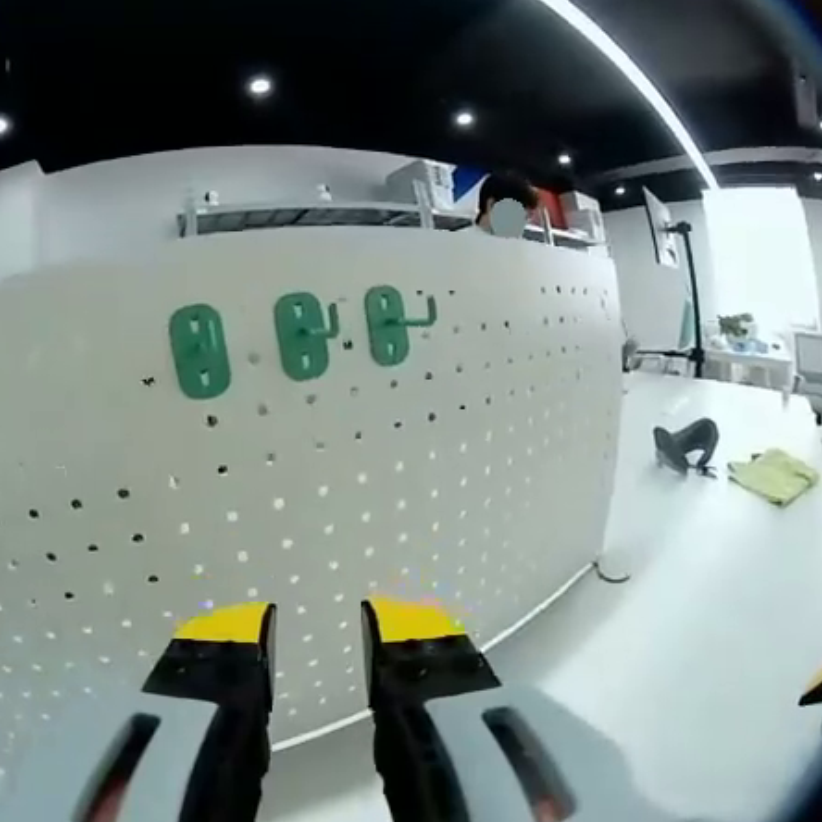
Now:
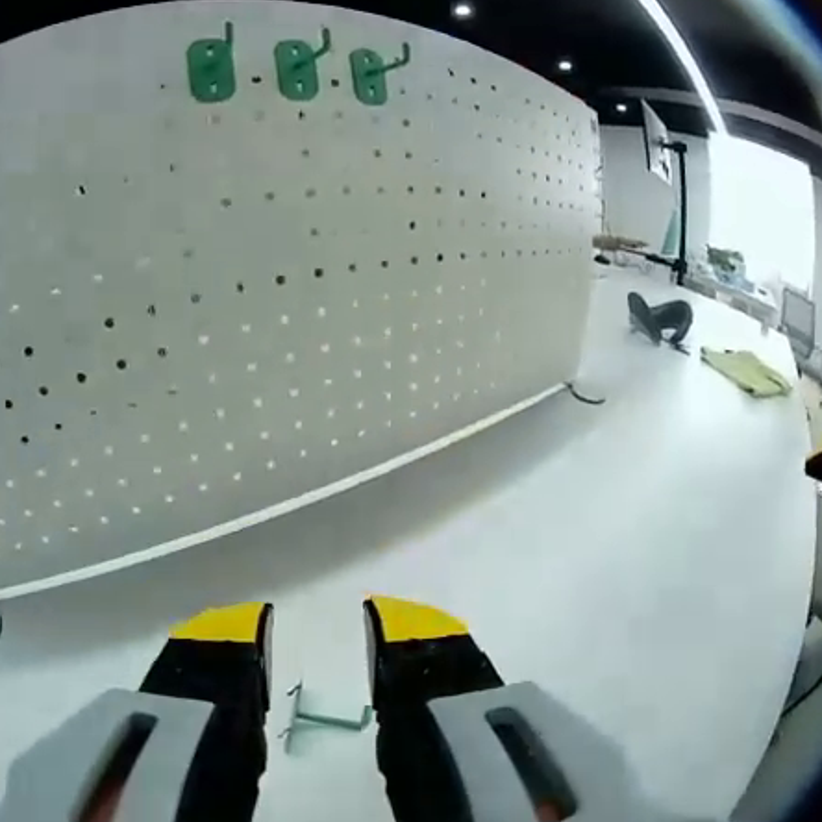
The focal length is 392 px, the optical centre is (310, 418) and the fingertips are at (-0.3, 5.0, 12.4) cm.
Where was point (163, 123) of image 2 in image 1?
[152, 416]
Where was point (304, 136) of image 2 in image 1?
[315, 428]
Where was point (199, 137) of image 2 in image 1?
[193, 443]
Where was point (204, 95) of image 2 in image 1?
[195, 390]
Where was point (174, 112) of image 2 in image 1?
[164, 410]
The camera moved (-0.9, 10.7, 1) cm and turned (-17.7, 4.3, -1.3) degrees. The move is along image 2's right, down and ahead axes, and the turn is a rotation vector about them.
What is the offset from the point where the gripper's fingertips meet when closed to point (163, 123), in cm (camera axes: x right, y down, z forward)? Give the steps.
In image 1: (152, 416)
Lens distortion: too large to triangulate
Depth by eye ≈ 15.3 cm
Right of the camera ≈ -7.8 cm
Down from the camera ≈ -15.7 cm
From the fingertips = (right, down, depth) − fingertips = (-7.8, -15.7, 15.3) − (-0.3, 5.0, 12.4) = (-7.5, -20.7, 2.9) cm
Between the fingers? no
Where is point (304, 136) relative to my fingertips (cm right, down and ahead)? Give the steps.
In image 1: (315, 428)
Lens distortion: too large to triangulate
Depth by eye ≈ 18.7 cm
Right of the camera ≈ -0.4 cm
Down from the camera ≈ -16.6 cm
From the fingertips = (right, down, depth) − fingertips = (-0.4, -16.6, 18.7) − (-0.3, 5.0, 12.4) = (-0.1, -21.6, 6.3) cm
Between the fingers? no
